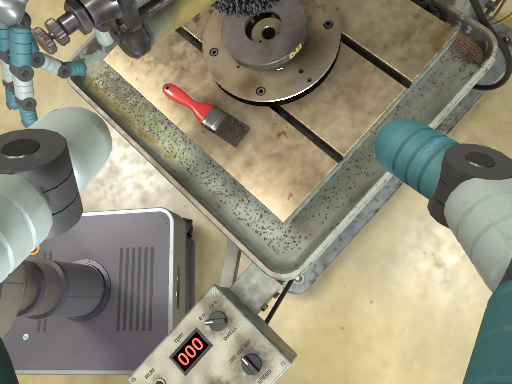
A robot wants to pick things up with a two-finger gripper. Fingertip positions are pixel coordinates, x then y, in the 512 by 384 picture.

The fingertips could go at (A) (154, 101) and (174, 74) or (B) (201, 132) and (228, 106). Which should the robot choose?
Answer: B

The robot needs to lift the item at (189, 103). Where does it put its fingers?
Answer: [[203, 132], [221, 104]]

